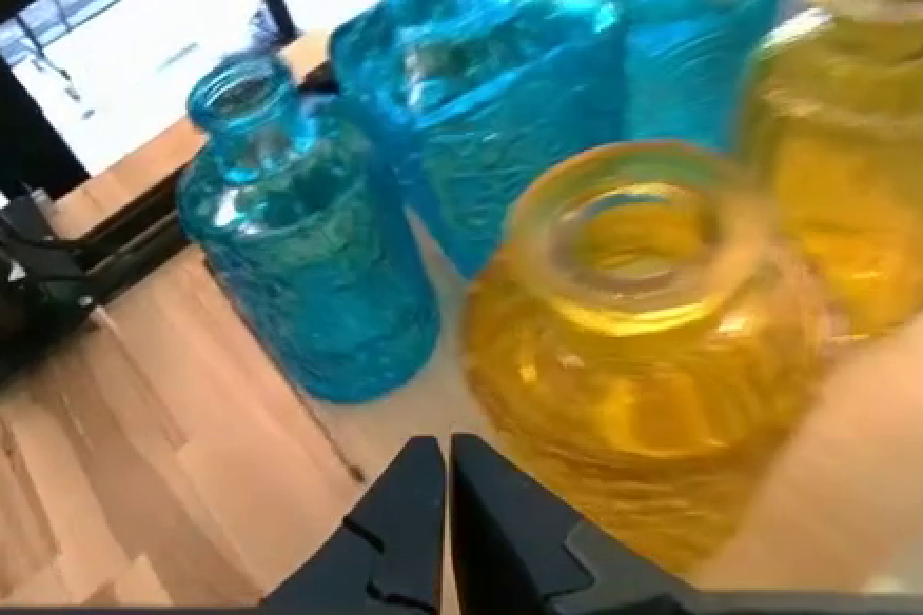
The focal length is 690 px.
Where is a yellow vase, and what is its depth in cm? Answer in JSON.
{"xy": [647, 323], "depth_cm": 12.1}
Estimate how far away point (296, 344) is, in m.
0.215
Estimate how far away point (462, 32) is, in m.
0.175
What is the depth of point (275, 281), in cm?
19.0
